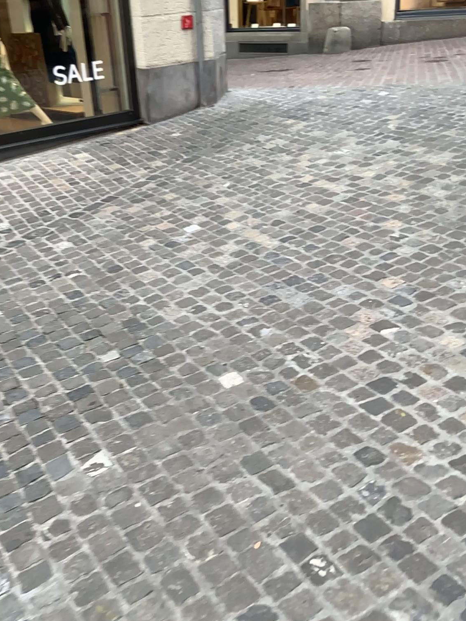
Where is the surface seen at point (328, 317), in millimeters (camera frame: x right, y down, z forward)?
(424, 32, 2956)

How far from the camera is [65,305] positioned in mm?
3460

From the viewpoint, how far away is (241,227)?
13.4 ft

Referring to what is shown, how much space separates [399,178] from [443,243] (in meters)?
1.15

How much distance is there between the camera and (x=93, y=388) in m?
2.68

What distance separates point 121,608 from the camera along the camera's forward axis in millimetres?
1684

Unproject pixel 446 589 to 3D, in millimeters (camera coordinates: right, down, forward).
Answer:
(526, 689, 1628)

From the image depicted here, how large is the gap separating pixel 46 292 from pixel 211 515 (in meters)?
2.07

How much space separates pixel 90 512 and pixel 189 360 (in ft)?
2.93

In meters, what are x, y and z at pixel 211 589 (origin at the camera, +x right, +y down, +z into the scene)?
(-0.06, 0.73, 1.70)

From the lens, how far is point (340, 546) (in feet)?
5.87

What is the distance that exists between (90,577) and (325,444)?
86cm

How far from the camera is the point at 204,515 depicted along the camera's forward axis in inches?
77.0

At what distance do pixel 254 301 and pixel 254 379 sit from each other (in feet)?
2.24

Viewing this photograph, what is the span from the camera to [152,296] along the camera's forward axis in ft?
11.2

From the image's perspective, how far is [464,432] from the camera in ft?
7.08

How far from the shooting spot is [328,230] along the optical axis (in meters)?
3.86

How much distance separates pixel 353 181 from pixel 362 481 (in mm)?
2955
